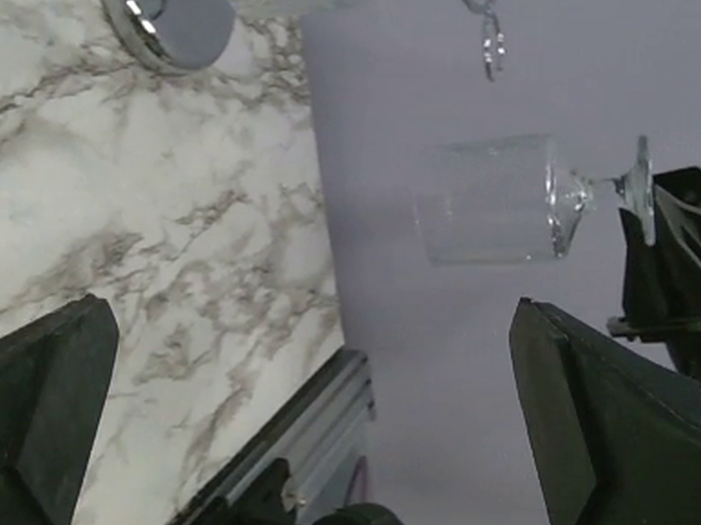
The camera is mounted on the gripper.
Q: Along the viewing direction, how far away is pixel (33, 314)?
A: ~41cm
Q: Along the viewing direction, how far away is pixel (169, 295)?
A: ~52cm
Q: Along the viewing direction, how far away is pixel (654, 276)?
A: ~39cm
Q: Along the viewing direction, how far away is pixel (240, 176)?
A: ~61cm
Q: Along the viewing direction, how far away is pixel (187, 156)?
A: ~54cm
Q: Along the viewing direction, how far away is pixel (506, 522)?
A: ~85cm
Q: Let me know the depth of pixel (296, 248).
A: ~71cm
